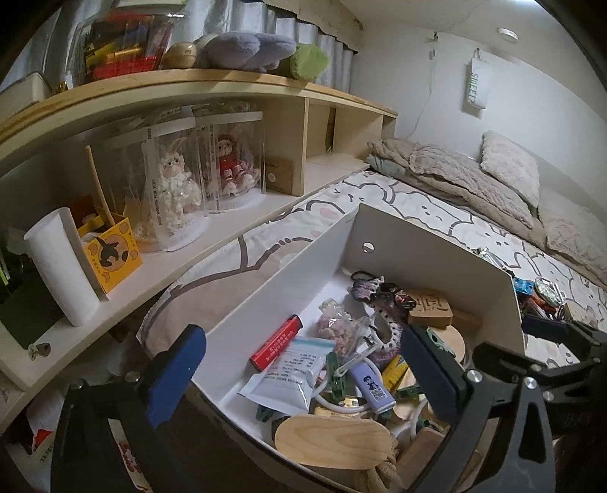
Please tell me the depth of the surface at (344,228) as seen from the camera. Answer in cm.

30.9 cm

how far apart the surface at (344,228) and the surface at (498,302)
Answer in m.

0.259 m

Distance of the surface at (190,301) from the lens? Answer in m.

0.302 m

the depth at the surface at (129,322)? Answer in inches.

14.8 in

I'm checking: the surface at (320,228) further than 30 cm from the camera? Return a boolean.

True

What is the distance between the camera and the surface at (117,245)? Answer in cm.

26.8 cm

